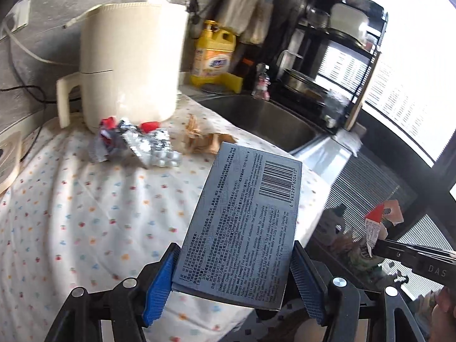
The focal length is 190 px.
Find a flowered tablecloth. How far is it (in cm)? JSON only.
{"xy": [77, 220], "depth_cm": 18.5}
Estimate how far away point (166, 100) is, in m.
0.334
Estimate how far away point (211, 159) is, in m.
0.317
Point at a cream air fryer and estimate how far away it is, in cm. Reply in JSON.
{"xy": [130, 57], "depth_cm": 21.6}
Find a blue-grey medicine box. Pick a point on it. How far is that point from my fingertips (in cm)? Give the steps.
Where the fingertips would meet: pixel (232, 245), depth: about 13.1 cm
Blue-grey medicine box: pixel (246, 220), depth: about 11.0 cm
Forward = object depth - fingertip depth = 11.0 - 13.1 = -2.1 cm
Right of the fingertips: about 0.8 cm
Down from the fingertips: about -2.0 cm
Straight-line distance = sqrt(forward^2 + right^2 + down^2) = sqrt((-2.1)^2 + 0.8^2 + (-2.0)^2) = 3.0 cm
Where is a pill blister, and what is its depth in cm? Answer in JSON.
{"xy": [165, 158], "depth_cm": 26.6}
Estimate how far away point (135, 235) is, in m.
0.198
